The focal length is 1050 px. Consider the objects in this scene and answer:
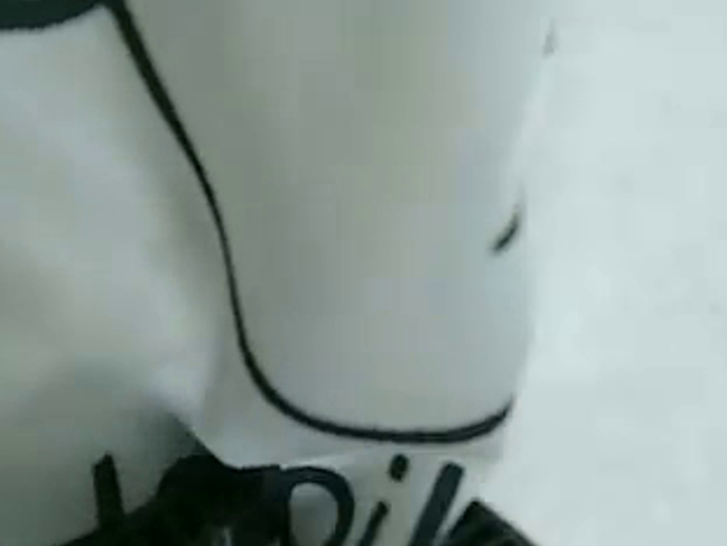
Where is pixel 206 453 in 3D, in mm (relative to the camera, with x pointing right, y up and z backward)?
(-19, -22, -125)

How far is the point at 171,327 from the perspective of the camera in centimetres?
11.7

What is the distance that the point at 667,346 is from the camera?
101 mm

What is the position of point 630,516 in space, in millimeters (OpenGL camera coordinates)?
(28, -26, -110)

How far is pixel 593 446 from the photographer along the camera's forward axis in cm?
10.7

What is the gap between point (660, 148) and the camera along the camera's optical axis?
3.60 inches

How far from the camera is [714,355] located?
10.0 centimetres

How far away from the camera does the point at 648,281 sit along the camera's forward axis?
9.8 centimetres

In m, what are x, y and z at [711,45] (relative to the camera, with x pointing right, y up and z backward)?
(0.027, 0.018, -0.086)

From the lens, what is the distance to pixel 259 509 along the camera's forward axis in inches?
4.77

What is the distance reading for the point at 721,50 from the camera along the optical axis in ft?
0.283

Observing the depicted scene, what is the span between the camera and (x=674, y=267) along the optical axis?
97 millimetres
